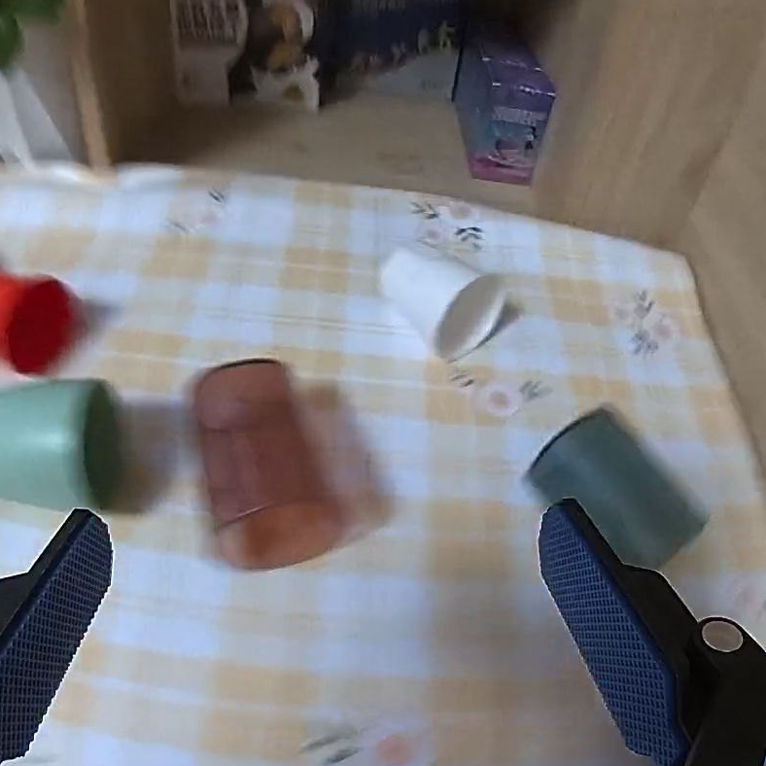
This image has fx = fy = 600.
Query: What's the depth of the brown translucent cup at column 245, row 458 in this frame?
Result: About 27.4 cm.
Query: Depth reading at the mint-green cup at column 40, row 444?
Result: About 26.6 cm.
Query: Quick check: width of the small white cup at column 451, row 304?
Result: About 5.4 cm.
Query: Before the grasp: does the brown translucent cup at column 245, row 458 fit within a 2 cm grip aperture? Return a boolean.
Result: False
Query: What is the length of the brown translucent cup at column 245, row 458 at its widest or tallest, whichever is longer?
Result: About 10.9 cm.
